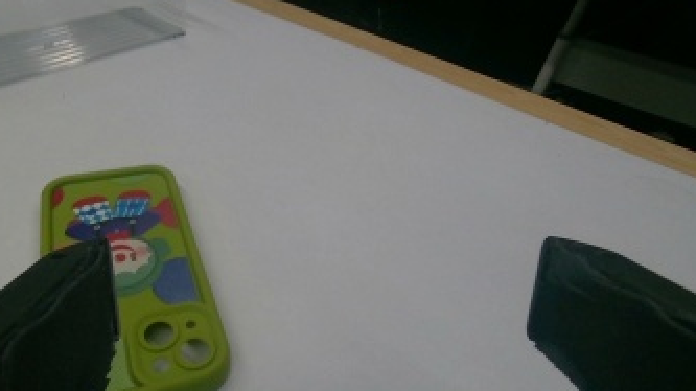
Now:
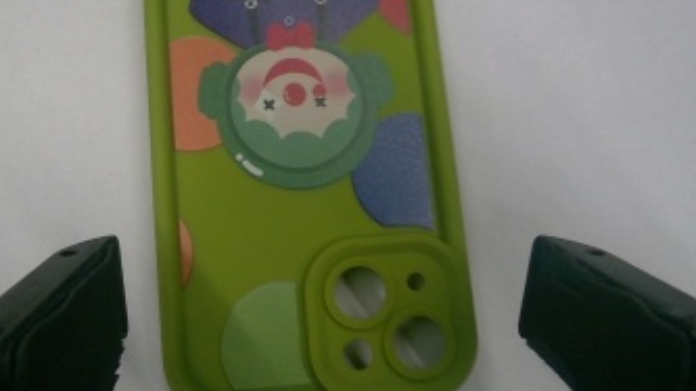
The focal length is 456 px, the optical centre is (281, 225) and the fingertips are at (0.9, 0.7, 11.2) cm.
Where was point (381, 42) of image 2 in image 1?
[163, 233]
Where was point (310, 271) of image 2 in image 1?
[129, 328]
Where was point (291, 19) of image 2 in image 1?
[118, 230]
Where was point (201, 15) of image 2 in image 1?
[71, 234]
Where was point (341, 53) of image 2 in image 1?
[144, 239]
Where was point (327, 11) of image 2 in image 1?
[135, 225]
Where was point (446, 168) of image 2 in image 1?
[204, 277]
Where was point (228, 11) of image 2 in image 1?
[86, 231]
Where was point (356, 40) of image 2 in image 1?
[151, 233]
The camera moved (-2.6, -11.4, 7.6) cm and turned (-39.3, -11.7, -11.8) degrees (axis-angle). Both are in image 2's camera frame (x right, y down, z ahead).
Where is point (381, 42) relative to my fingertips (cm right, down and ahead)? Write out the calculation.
Match in image 1: (163, 233)
Lens distortion: small
Corrected for the turn = (163, 233) rotated by (39.3, 11.7, 11.8) degrees = (283, -151)
Disparity in y = -151 - 42 = -193 px
Pixels from centre = -151 - 225 = -376 px
Depth = (focal length · move down - pixels from centre · move ahead) / disparity = (456 · (-11.4) - (-376) · 7.6) / (-193) = (-5198.4 - (-2857.6)) / (-193) = -2340.8 / (-193) = 12.1 cm
Right of the camera = (x - centre x) · depth / focal length = (381 - 281) · 12.1 / 456 = 2.7 cm
Down from the camera = (y - centre y) · depth / focal length = (42 - 225) · 12.1 / 456 = -4.9 cm
From the fingertips = (right, down, depth) - fingertips = (2.7, -4.9, 12.1) - (0.9, 0.7, 11.2) = (1.8, -5.6, 0.9) cm
Between the fingers? no
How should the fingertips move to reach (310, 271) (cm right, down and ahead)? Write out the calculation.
Match in image 1: (129, 328)
Lens distortion: small
Corrected for the turn = (129, 328) rotated by (39.3, 11.7, 11.8) degrees = (235, -26)
Disparity in y = -26 - 271 = -297 px
Pixels from centre = -26 - 225 = -251 px
Depth = (focal length · move down - pixels from centre · move ahead) / disparity = (456 · (-11.4) - (-251) · 7.6) / (-297) = (-5198.4 - (-1907.6)) / (-297) = -3290.8 / (-297) = 11.1 cm
Right of the camera = (x - centre x) · depth / focal length = (310 - 281) · 11.1 / 456 = 0.7 cm
Down from the camera = (y - centre y) · depth / focal length = (271 - 225) · 11.1 / 456 = 1.1 cm
From the fingertips = (right, down, depth) - fingertips = (0.7, 1.1, 11.1) - (0.9, 0.7, 11.2) = (-0.2, 0.4, -0.1) cm
Between the fingers? yes
